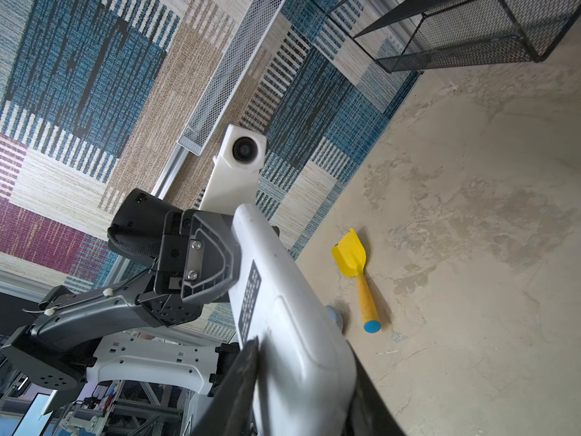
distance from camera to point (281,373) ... 7.8 cm
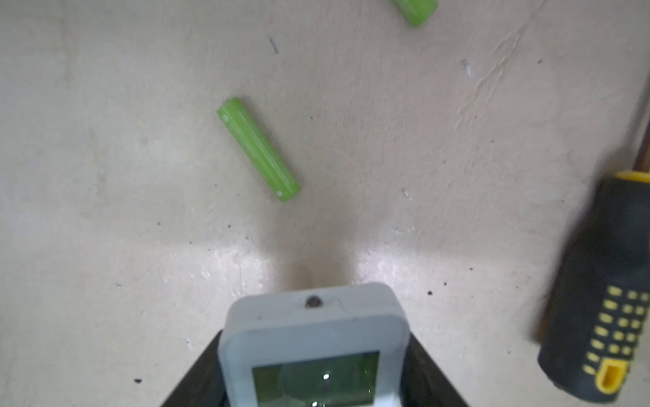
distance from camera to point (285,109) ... 11.3 cm
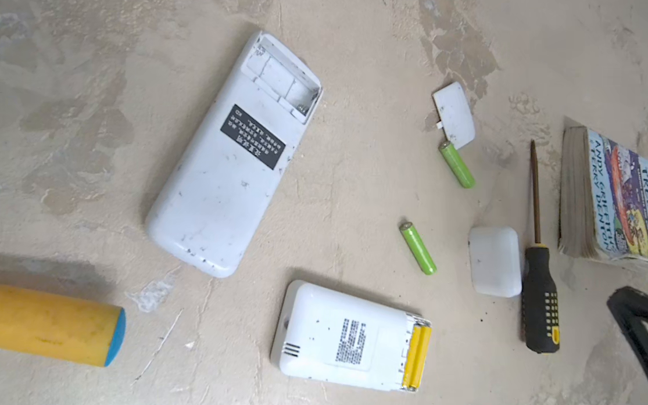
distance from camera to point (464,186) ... 34.1 cm
